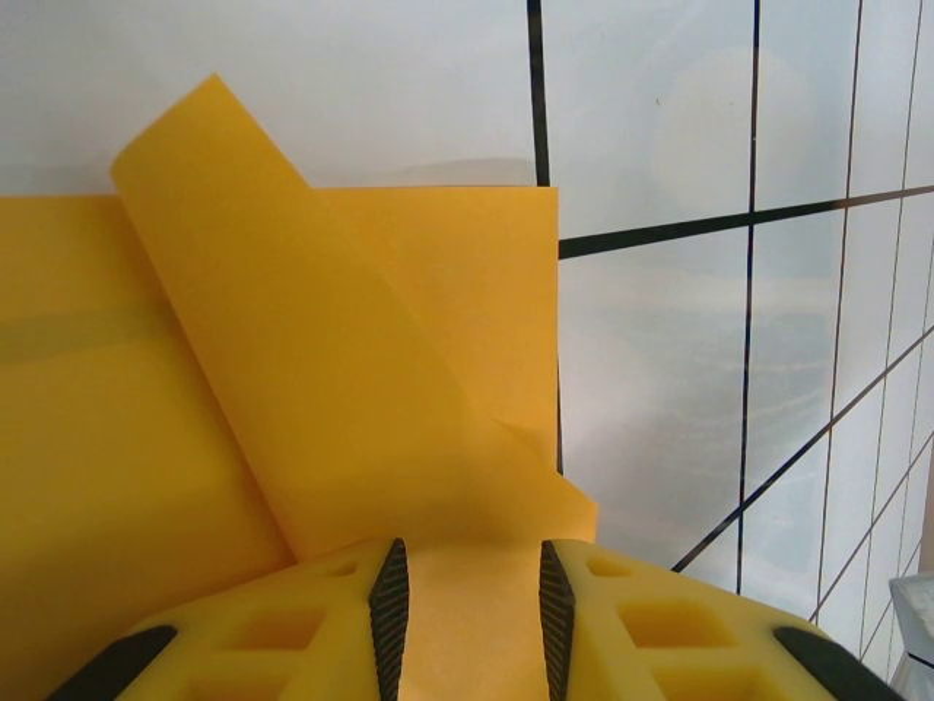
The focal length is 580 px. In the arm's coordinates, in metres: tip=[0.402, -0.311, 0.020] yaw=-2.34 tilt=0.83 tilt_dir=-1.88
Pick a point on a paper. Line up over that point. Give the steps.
Paper: pixel (367, 380)
Where the gripper would land: (445, 550)
Error right in the picture: about -0.016 m
Error up in the picture: about 0.032 m
Picture right, in the arm's axes = (cos(yaw), sin(yaw)) = (cos(-2.34), sin(-2.34)) = (-0.696, -0.718)
Picture up, in the arm's axes = (-sin(yaw), cos(yaw)) = (0.718, -0.696)
Move = error right * picture right + error up * picture up = -0.016 * (-0.696, -0.718) + 0.032 * (0.718, -0.696) = (0.034, -0.011) m
New position = tip + move = (0.402, -0.311) + (0.034, -0.011) = (0.436, -0.322) m
Distance to move = sqrt(0.034^2 + (-0.011)^2) = 0.036 m
Lined up already (within 0.02 m)? 0.036 >= 0.02, so no
